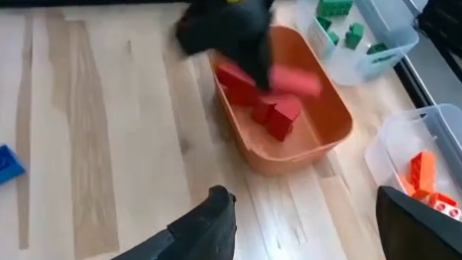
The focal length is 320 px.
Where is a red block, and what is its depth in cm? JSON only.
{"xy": [283, 116], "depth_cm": 42.8}
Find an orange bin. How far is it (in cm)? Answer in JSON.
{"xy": [322, 126], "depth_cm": 47.7}
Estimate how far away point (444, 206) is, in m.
0.43
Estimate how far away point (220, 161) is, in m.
0.44
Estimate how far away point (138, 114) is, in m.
0.45
